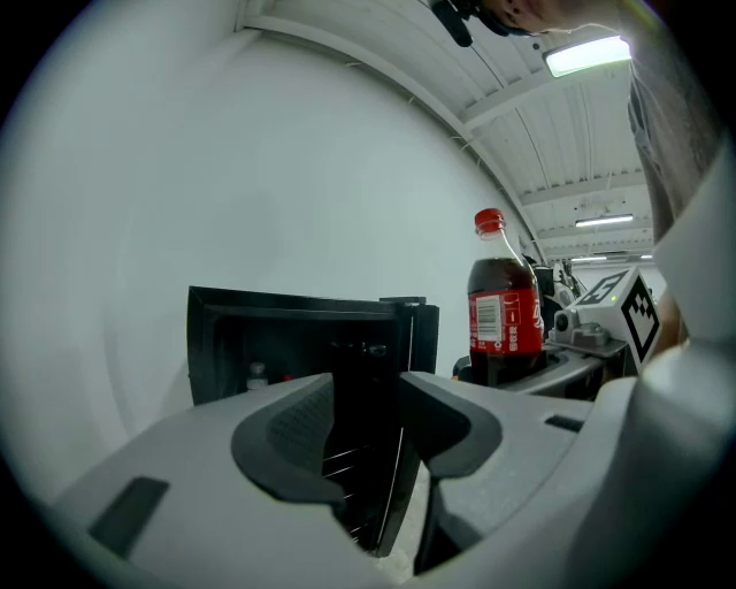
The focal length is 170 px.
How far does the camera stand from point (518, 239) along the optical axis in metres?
2.33

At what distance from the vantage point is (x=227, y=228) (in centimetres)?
45.9

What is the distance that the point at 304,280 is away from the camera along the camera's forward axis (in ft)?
1.99

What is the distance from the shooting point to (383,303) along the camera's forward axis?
32.2 centimetres

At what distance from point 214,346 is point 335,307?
0.18 metres

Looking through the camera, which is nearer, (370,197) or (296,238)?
(296,238)

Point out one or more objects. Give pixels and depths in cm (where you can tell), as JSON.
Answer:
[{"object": "bottle", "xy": [504, 308]}, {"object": "dark fridge", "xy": [300, 345], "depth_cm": 48.7}]

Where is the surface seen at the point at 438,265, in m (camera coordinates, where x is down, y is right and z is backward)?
(-0.177, 0.439, -1.038)

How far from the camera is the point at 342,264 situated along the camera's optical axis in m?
0.69

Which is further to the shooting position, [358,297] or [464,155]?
[464,155]

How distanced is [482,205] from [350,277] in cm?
174.4

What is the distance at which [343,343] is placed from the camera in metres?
0.44

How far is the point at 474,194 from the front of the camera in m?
1.43

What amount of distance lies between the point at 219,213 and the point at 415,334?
2.264 feet

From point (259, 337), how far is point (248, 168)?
1.978ft

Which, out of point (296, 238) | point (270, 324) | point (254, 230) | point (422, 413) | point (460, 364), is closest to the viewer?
point (422, 413)

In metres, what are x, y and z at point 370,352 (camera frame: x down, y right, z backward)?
(0.126, 0.005, -0.357)

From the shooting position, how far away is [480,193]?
1522mm
